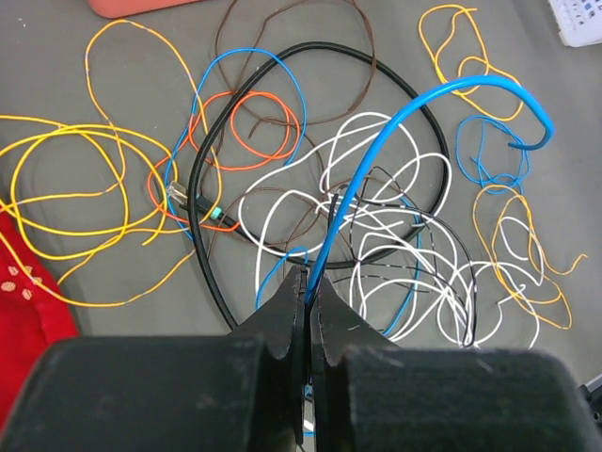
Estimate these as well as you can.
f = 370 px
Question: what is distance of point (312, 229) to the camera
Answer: 32.4 cm

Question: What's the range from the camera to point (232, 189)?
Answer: 30.7 cm

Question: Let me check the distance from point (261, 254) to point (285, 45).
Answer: 20.1 cm

